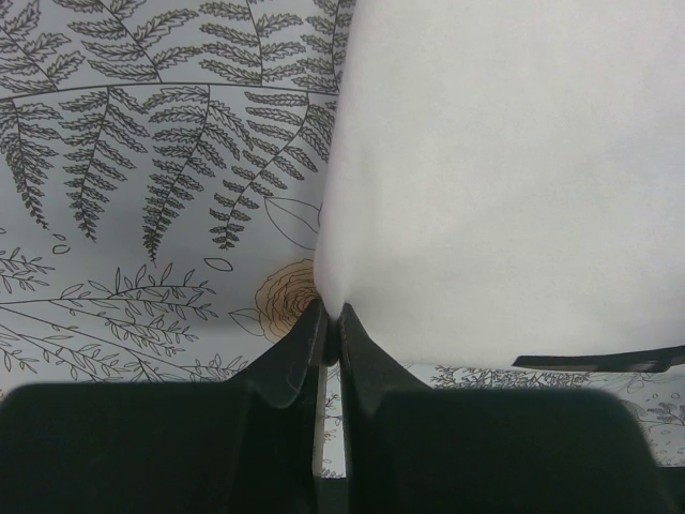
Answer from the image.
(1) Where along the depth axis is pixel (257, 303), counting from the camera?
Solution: 146 mm
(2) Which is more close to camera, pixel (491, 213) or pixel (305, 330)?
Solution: pixel (305, 330)
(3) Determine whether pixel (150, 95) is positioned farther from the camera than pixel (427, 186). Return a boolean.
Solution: false
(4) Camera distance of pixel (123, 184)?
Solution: 116 mm
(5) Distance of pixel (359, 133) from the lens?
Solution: 116 mm
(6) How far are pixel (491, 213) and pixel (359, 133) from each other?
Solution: 51 mm
